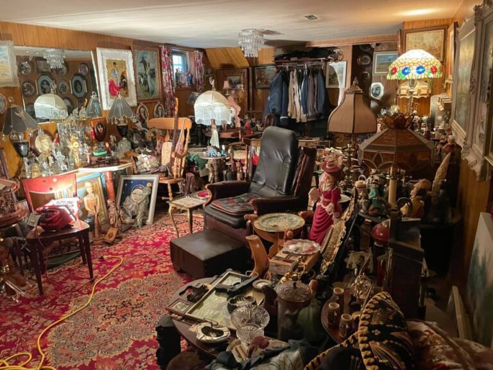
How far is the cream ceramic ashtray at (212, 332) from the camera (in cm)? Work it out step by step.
Endpoints: (194, 329), (229, 337)
Real size ≈ 17.2 cm
Apparent size = √((229 − 194)² + (337 − 329)²) = 36 px
Focal length ≈ 370 px
Depth = focal length × real size / apparent size = 370 × 17.2 / 36 = 176.8 cm
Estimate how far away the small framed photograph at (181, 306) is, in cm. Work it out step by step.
Endpoints: (165, 308), (193, 304)
Real size ≈ 15.8 cm
Apparent size = √((193 − 165)² + (308 − 304)²) = 28 px
Depth = focal length × real size / apparent size = 370 × 15.8 / 28 = 208.8 cm
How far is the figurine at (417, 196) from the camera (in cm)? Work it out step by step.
Endpoints: (420, 179), (410, 217)
Real size ≈ 23.6 cm
Apparent size = √((420 − 410)² + (217 − 179)²) = 39 px
Depth = focal length × real size / apparent size = 370 × 23.6 / 39 = 223.9 cm
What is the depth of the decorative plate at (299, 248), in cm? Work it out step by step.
Endpoints: (283, 247), (320, 247)
Real size ≈ 24.0 cm
Apparent size = 320 − 283 = 37 px
Depth = focal length × real size / apparent size = 370 × 24.0 / 37 = 240.0 cm
